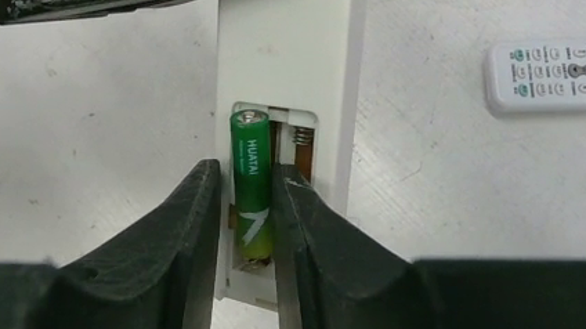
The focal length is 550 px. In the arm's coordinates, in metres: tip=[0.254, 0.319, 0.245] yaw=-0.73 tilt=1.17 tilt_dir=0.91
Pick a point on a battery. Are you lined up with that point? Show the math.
Battery: at (250, 123)
Going straight down, the gripper lands at: (244, 175)
Error right in the picture ≈ 0.004 m
Error up in the picture ≈ 0.010 m
Picture right, in the arm's axes = (cos(yaw), sin(yaw)) = (cos(-0.73), sin(-0.73)) = (0.745, -0.667)
Picture up, in the arm's axes = (-sin(yaw), cos(yaw)) = (0.667, 0.745)
Move = error right × picture right + error up × picture up = 0.004 × (0.745, -0.667) + 0.010 × (0.667, 0.745) = (0.010, 0.005) m
Goal = tip + move = (0.254, 0.319) + (0.010, 0.005) = (0.264, 0.324) m
Distance to move = √(0.010² + 0.005²) = 0.011 m
Lined up (within 0.02 m)? 0.011 < 0.02, so yes
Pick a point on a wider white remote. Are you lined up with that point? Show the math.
Wider white remote: at (577, 73)
Going straight down, the gripper lands at: (244, 175)
Error right in the picture ≈ 0.184 m
Error up in the picture ≈ 0.102 m
Picture right, in the arm's axes = (cos(yaw), sin(yaw)) = (cos(-0.73), sin(-0.73)) = (0.745, -0.667)
Picture up, in the arm's axes = (-sin(yaw), cos(yaw)) = (0.667, 0.745)
Move = error right × picture right + error up × picture up = 0.184 × (0.745, -0.667) + 0.102 × (0.667, 0.745) = (0.205, -0.047) m
Goal = tip + move = (0.254, 0.319) + (0.205, -0.047) = (0.459, 0.272) m
Distance to move = √(0.205² + (-0.047)²) = 0.210 m
Lined up (within 0.02 m)? 0.210 ≥ 0.02, so no
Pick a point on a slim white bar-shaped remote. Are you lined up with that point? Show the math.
Slim white bar-shaped remote: at (290, 33)
Going straight down, the gripper lands at: (244, 175)
Error right in the picture ≈ 0.016 m
Error up in the picture ≈ 0.030 m
Picture right, in the arm's axes = (cos(yaw), sin(yaw)) = (cos(-0.73), sin(-0.73)) = (0.745, -0.667)
Picture up, in the arm's axes = (-sin(yaw), cos(yaw)) = (0.667, 0.745)
Move = error right × picture right + error up × picture up = 0.016 × (0.745, -0.667) + 0.030 × (0.667, 0.745) = (0.032, 0.012) m
Goal = tip + move = (0.254, 0.319) + (0.032, 0.012) = (0.286, 0.331) m
Distance to move = √(0.032² + 0.012²) = 0.034 m
Lined up (within 0.02 m)? 0.034 ≥ 0.02, so no
